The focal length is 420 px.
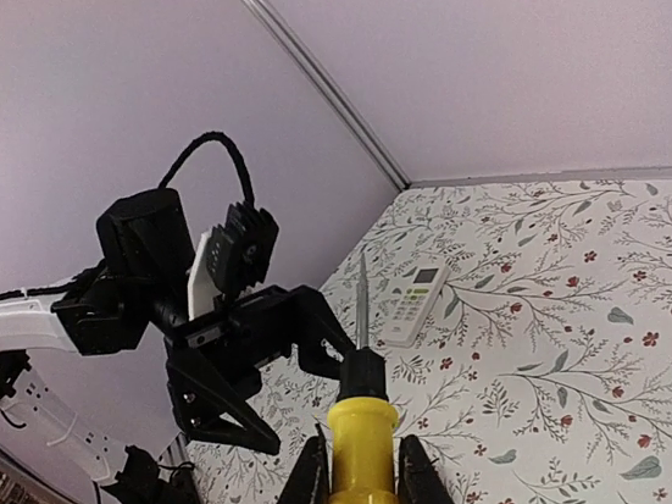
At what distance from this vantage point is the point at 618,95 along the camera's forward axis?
408 millimetres

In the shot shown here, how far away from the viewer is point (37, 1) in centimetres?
54.3

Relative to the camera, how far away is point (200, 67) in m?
0.720

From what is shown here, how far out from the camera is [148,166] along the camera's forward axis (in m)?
0.697

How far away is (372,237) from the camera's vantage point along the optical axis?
0.830 m

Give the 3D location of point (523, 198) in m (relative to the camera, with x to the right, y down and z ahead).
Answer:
(0.285, -0.081, 0.586)

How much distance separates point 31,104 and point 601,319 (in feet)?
2.961

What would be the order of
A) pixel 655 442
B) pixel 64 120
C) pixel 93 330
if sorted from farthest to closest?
pixel 64 120 → pixel 93 330 → pixel 655 442

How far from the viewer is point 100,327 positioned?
0.315m

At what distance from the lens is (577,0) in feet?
1.171

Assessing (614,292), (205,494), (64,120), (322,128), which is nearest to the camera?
(614,292)

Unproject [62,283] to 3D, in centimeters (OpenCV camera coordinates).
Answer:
(-27.2, 3.3, 35.3)

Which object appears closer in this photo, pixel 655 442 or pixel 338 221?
pixel 655 442

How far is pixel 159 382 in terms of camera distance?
2.422ft

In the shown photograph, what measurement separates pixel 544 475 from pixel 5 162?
0.878 m

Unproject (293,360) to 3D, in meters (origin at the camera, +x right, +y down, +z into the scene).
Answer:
(-0.073, 0.185, 0.693)

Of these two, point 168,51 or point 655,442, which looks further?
point 168,51

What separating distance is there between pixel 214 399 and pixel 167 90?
0.658 metres

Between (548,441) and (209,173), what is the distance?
2.262 ft

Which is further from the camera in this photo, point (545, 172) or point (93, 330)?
point (545, 172)

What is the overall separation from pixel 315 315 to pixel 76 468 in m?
0.749

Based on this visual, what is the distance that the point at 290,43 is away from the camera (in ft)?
2.565

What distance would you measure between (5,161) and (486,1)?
80.4cm
